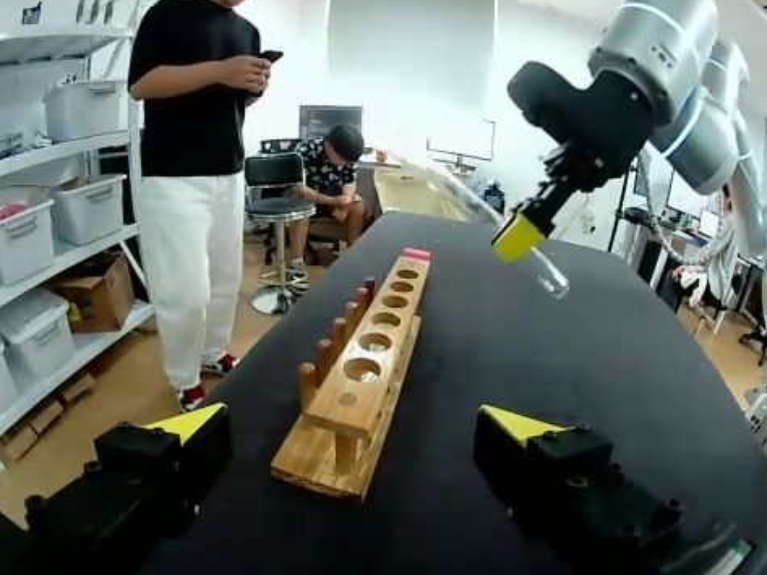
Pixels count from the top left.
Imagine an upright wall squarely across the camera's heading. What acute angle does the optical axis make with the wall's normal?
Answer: 26 deg
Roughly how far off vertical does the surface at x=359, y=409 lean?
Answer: 87 deg
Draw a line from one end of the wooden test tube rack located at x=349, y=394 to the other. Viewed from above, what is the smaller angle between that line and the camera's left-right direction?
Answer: 75 deg
